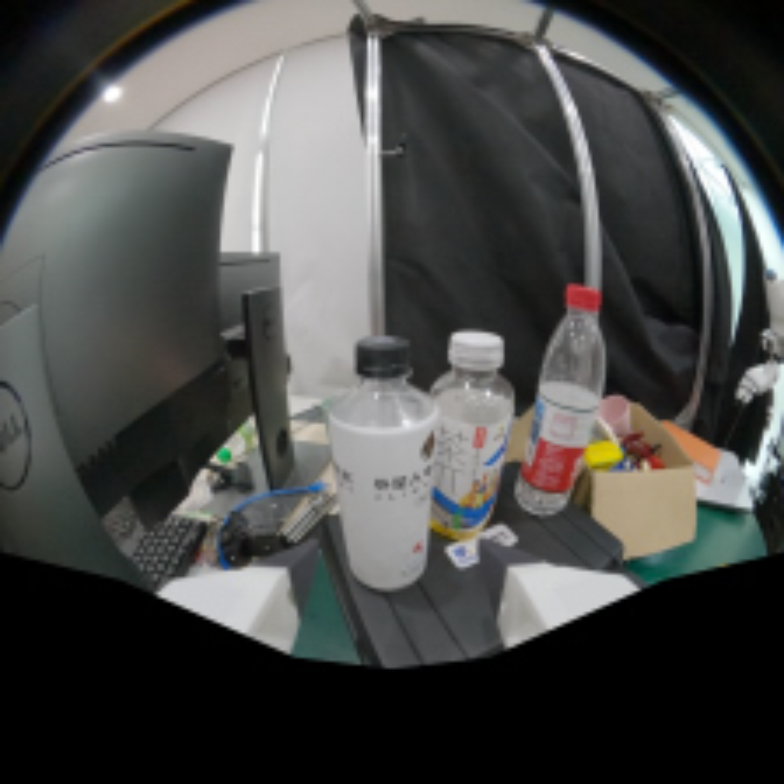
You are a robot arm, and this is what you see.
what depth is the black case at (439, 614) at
18.4 cm
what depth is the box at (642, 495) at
29.3 cm
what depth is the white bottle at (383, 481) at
15.9 cm
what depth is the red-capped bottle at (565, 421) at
22.7 cm
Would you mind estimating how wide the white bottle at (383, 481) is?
5.5 cm
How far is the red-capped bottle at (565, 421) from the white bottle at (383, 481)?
16.6 cm
